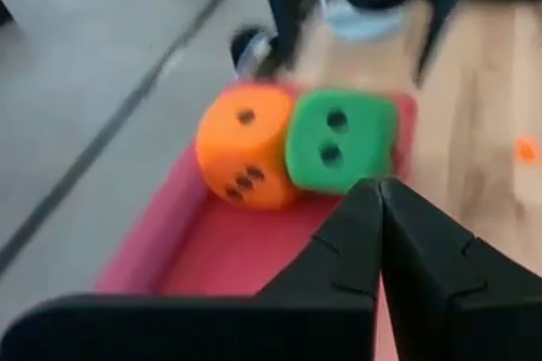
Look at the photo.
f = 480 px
To guard the big dice near 246,122 against a sideways collision with the bright green die near 346,122, on which side of the big dice near 246,122 should a bumper go, right or left?
Right.
If the bright green die near 346,122 and the big dice near 246,122 were accidentally swapped, on which side of the bright green die near 346,122 would the big dice near 246,122 then be, left or right?
Right.
